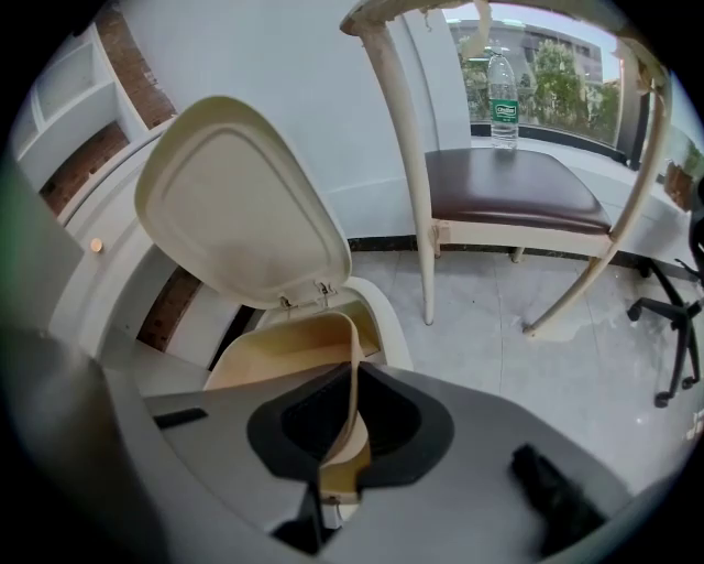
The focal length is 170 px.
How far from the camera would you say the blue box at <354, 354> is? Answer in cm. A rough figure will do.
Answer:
not found
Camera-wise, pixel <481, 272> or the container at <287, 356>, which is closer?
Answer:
container at <287, 356>
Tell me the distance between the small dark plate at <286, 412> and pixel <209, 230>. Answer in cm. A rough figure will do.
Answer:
not found
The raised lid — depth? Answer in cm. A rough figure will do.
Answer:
12
